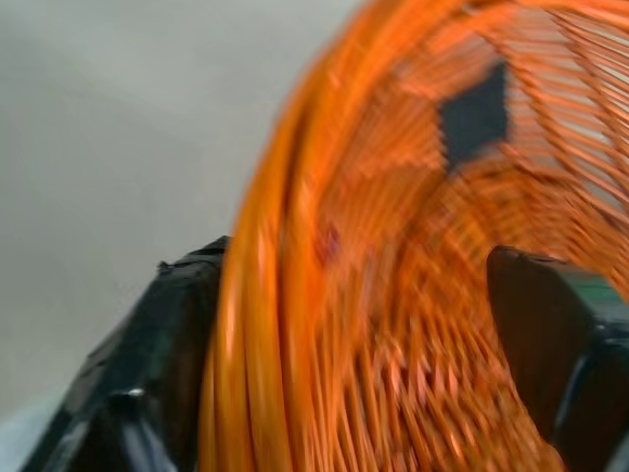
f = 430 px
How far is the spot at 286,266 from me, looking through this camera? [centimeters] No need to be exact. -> 7cm
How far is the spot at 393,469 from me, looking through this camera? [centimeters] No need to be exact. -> 14cm
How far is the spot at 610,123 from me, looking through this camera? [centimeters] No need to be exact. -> 18cm
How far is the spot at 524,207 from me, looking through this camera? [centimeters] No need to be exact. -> 18cm
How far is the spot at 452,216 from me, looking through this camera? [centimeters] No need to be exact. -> 17cm
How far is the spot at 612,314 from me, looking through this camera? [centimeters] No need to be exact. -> 7cm
